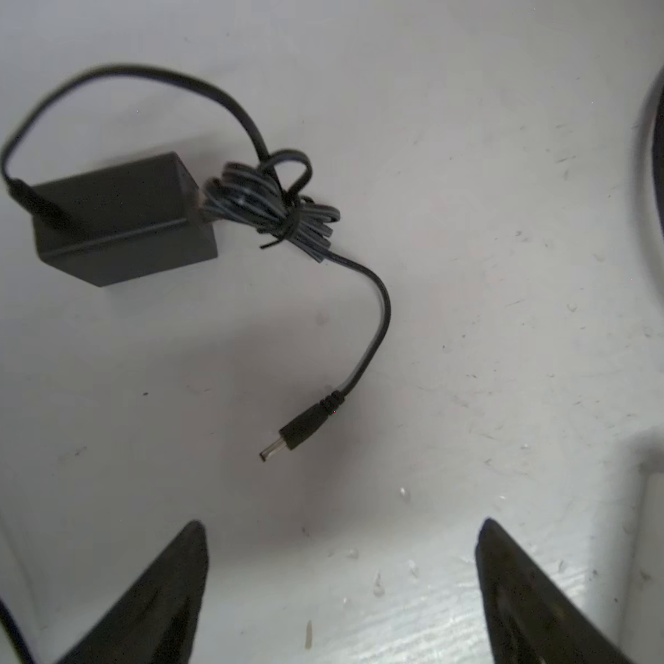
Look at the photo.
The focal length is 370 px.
Q: Sliding the power adapter at (123, 219) straight sideways in the image until it meets the plug at (298, 437), which direction would it travel: left or right?
A: Right.
Q: After a horizontal flip of the picture, which one should I tell a viewer is the rightmost, the plug at (298, 437) or the power adapter at (123, 219)?
A: The power adapter.
Q: With y growing downward, would a filter keeping objects whose y is greater than the y of the power adapter at (123, 219) keep the plug at (298, 437)?
A: Yes.
